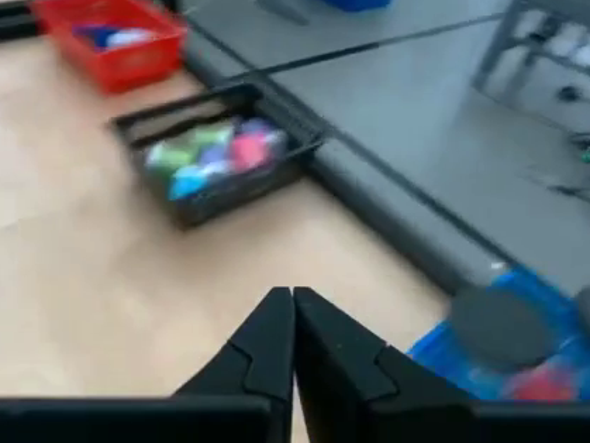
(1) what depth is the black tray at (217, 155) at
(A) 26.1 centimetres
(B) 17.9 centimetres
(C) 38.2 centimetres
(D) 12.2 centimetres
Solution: (C) 38.2 centimetres
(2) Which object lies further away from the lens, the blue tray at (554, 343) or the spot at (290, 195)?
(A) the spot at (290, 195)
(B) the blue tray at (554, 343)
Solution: (A) the spot at (290, 195)
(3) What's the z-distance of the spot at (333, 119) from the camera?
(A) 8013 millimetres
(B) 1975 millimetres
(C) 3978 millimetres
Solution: (B) 1975 millimetres
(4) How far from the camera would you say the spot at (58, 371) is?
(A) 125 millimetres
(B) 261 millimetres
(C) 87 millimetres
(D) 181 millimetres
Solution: (B) 261 millimetres
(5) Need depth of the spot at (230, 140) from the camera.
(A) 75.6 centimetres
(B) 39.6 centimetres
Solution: (B) 39.6 centimetres
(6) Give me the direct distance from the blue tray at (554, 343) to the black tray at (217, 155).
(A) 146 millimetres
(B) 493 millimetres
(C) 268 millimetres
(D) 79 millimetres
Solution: (C) 268 millimetres
